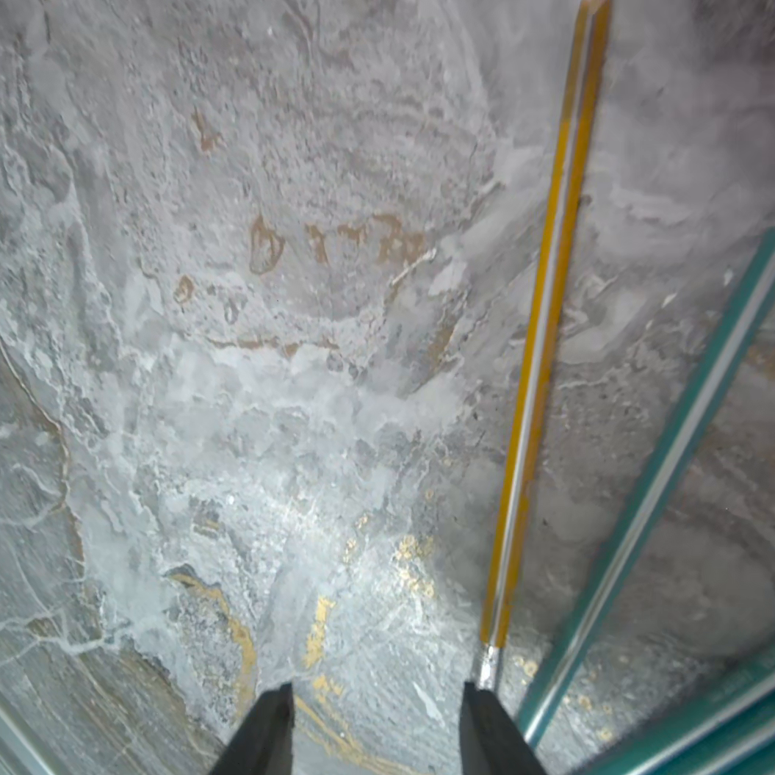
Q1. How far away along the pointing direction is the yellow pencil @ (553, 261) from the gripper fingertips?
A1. 7.2 centimetres

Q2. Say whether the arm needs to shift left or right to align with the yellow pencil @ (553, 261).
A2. right

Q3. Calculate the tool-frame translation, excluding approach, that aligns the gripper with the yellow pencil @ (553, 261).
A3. right by 4.4 centimetres and up by 6.8 centimetres

